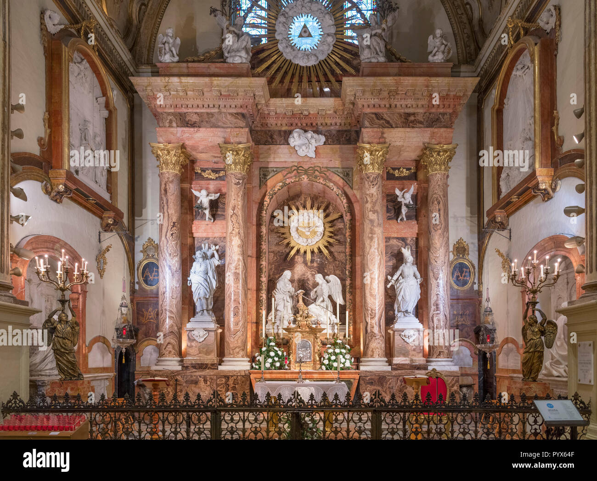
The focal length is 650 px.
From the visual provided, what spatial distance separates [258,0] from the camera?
65.2 feet

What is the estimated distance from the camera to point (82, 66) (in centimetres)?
1546

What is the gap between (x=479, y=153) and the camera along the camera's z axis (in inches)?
739

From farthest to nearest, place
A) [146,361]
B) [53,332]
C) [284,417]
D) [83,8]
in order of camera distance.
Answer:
1. [146,361]
2. [83,8]
3. [53,332]
4. [284,417]

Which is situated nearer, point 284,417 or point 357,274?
point 284,417

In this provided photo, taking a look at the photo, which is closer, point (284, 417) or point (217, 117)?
point (284, 417)

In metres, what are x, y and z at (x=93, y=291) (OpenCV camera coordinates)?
(-5.05, 1.27, 16.03)

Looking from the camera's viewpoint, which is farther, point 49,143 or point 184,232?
point 184,232

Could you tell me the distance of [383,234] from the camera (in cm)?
1719

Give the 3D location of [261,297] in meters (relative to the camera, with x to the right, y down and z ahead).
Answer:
(-1.04, 1.60, 18.30)

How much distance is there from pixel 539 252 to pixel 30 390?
35.9 feet

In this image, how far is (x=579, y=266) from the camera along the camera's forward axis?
38.9 ft

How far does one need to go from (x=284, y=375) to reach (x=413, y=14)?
36.8ft

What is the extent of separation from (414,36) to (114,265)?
35.6 feet

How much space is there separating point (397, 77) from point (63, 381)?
420 inches

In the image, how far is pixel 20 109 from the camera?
11625 millimetres

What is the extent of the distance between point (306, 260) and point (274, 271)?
99cm

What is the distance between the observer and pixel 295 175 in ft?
61.2

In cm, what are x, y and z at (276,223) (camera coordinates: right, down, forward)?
(-65, -51, 1912)

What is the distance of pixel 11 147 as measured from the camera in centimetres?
1162

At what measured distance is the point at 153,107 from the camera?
17500mm

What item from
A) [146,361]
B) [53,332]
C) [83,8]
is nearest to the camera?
[53,332]

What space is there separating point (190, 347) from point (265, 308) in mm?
2449
